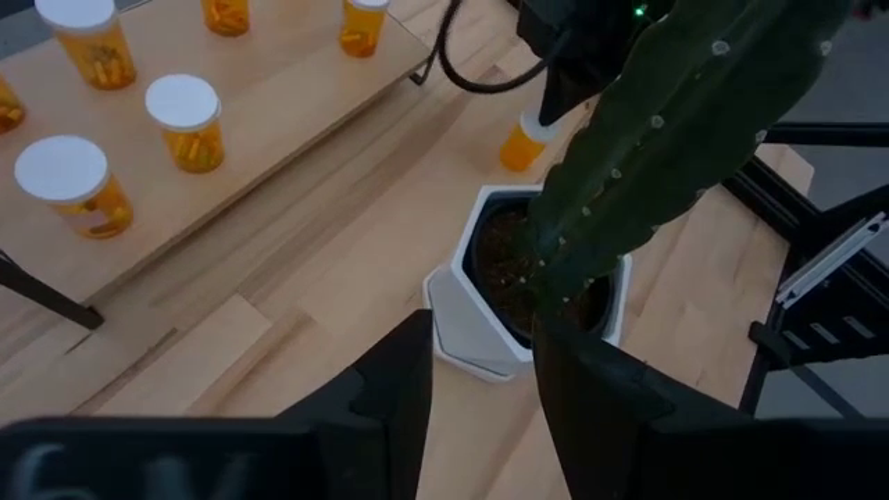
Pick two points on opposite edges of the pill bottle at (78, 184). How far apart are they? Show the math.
Real span ≈ 4.4 cm
Edge pixels: (58, 211), (103, 153)
Apparent span = sqrt((103 - 58)^2 + (211 - 153)^2) = 73 px
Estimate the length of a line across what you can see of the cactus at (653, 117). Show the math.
Real span ≈ 6.5 cm
Edge pixels: (613, 83), (725, 178)
Apparent span = sqrt((725 - 613)^2 + (178 - 83)^2) = 147 px
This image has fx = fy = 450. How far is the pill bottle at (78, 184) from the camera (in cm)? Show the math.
Depth = focal length * real span / apparent span = 450 * 4.4 / 73 = 27.1 cm
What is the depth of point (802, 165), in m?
0.722
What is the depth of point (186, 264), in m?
0.373
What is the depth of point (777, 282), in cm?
60.2
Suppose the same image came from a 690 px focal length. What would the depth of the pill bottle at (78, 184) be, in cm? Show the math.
Depth = focal length * real span / apparent span = 690 * 4.4 / 73 = 41.6 cm
